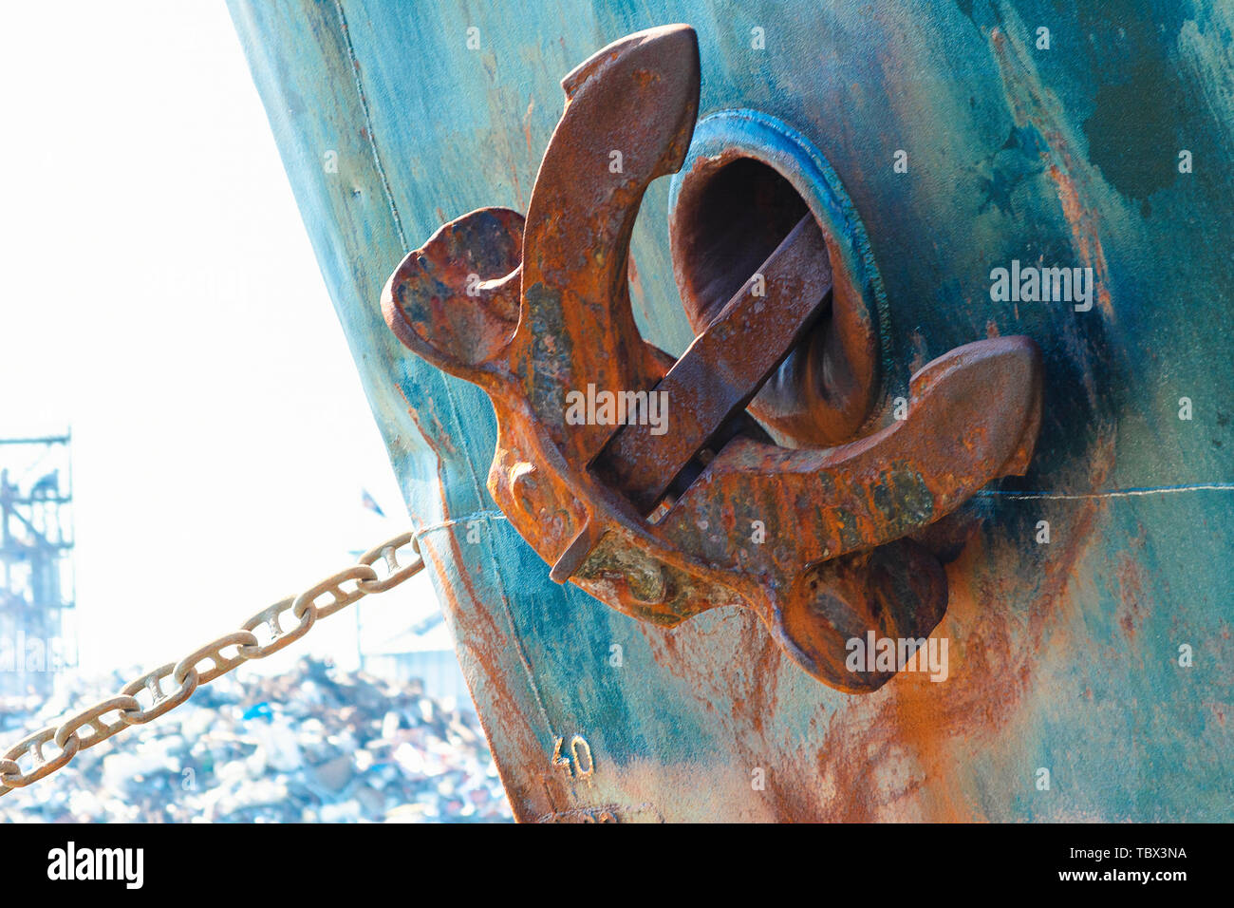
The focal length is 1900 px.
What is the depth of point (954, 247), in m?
4.69
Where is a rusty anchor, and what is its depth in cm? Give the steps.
Location: (708, 440)
Edge pixels: (472, 213), (941, 617)
Span in pixels = √((941 − 472)² + (617 − 213)²) = 619 px
Actual span ≈ 148.5 cm
Distance = focal length × actual span / span in pixels = 1900 × 148.5 / 619 = 455.8 cm
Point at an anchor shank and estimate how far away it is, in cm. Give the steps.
Location: (720, 367)
Edge pixels: (622, 491), (825, 243)
Span in pixels = √((825 − 622)² + (491 − 243)²) = 320 px
Actual span ≈ 78.8 cm
Distance = focal length × actual span / span in pixels = 1900 × 78.8 / 320 = 467.9 cm
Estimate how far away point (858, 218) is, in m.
4.83
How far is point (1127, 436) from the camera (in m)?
4.40
